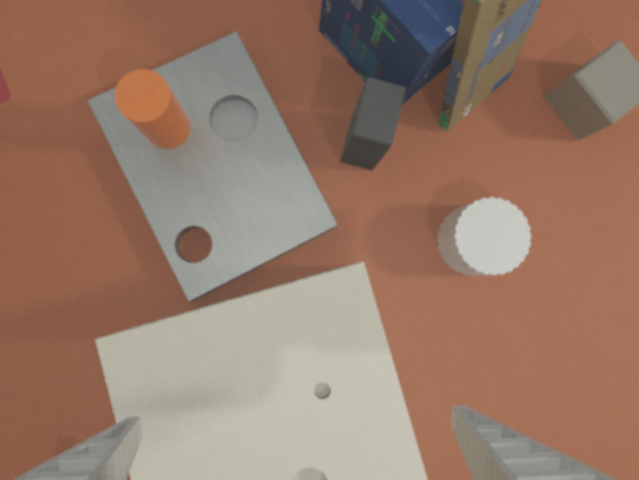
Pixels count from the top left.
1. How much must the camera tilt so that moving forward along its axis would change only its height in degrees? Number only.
6
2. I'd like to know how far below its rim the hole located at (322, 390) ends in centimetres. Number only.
0.5
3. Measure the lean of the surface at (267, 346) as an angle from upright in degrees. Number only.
90
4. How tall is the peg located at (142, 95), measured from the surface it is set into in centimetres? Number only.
4.5
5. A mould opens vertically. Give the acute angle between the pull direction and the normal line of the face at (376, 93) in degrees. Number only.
0
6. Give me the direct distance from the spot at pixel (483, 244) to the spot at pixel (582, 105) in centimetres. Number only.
9.7
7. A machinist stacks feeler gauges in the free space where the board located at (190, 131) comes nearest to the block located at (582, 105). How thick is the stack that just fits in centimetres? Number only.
14.4
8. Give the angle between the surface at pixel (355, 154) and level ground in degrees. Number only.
90
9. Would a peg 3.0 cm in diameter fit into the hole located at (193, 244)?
No.
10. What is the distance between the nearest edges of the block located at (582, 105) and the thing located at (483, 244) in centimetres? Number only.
6.7
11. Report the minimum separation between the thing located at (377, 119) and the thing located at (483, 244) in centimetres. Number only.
4.9
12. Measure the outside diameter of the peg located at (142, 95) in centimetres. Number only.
2.4
